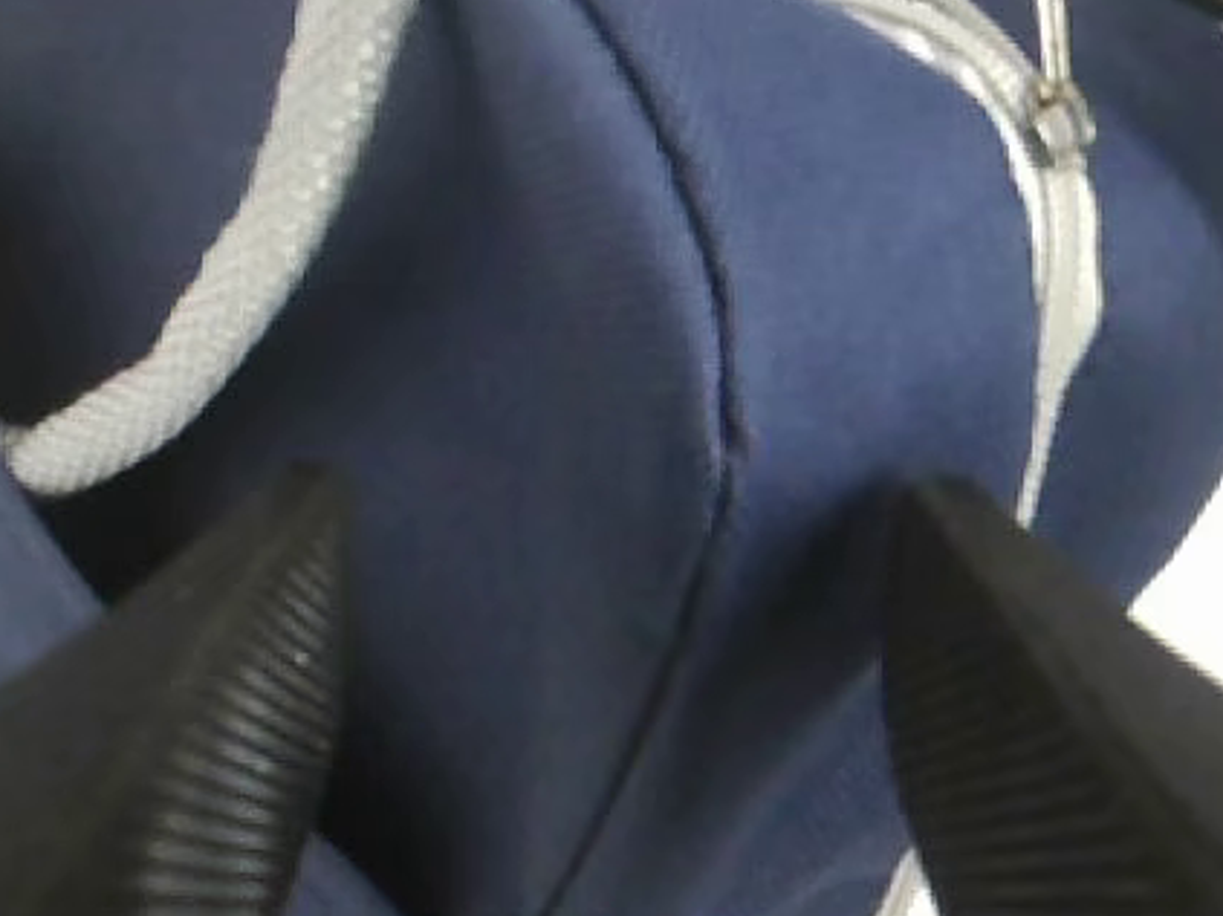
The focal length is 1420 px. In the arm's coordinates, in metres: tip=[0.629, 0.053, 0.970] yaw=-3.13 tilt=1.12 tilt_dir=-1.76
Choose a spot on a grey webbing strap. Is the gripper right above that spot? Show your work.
Grey webbing strap: pixel (267, 195)
Going straight down, the gripper lands at: (636, 633)
Gap right in the picture ≈ -0.038 m
Gap up in the picture ≈ 0.036 m
Picture right, in the arm's axes = (cos(yaw), sin(yaw)) = (cos(-3.13), sin(-3.13)) = (-1.000, -0.012)
Picture up, in the arm's axes = (-sin(yaw), cos(yaw)) = (0.012, -1.000)
Move = gap right × picture right + gap up × picture up = -0.038 × (-1.000, -0.012) + 0.036 × (0.012, -1.000) = (0.038, -0.036) m
Target = tip + move = (0.629, 0.053) + (0.038, -0.036) = (0.667, 0.017) m
Length of the move = √(0.038² + (-0.036)²) = 0.052 m
Lined up (within 0.02 m)? 0.052 ≥ 0.02, so no
